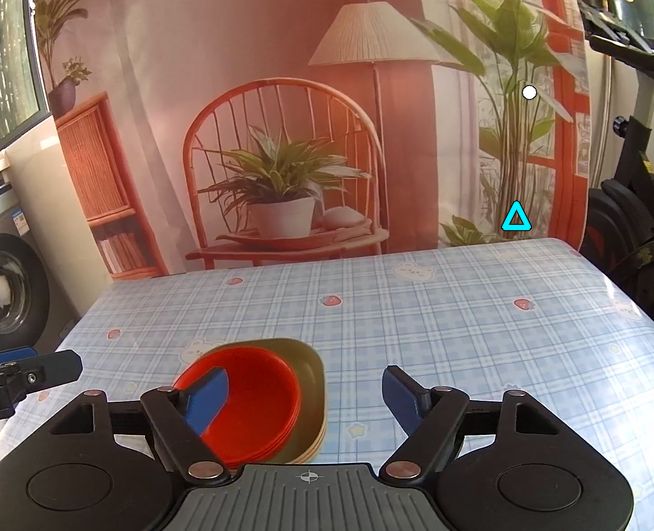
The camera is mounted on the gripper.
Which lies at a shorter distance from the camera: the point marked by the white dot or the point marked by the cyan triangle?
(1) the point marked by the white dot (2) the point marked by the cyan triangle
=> (1) the point marked by the white dot
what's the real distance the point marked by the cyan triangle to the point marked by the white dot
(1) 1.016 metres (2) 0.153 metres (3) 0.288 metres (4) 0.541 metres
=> (3) 0.288 metres
